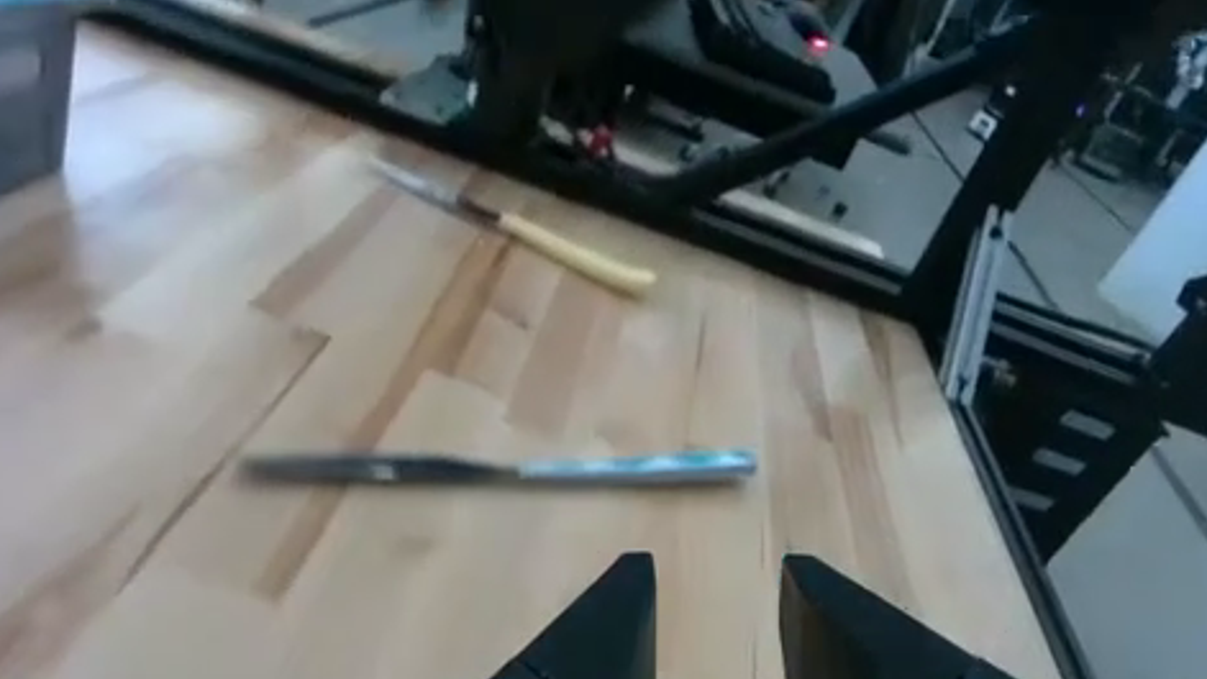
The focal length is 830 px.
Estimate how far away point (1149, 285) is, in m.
4.032
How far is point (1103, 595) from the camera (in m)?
2.260
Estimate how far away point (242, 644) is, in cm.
25.1
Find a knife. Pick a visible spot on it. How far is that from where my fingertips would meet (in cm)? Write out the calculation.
Where the fingertips would meet: pixel (722, 589), depth: about 11.0 cm
Knife: pixel (675, 470), depth: about 39.0 cm
Forward = object depth - fingertip depth = 39.0 - 11.0 = 28.0 cm
Right of the fingertips: about 0.4 cm
Down from the fingertips: about -0.7 cm
Distance = sqrt(forward^2 + right^2 + down^2) = sqrt(28.0^2 + 0.4^2 + (-0.7)^2) = 28.0 cm
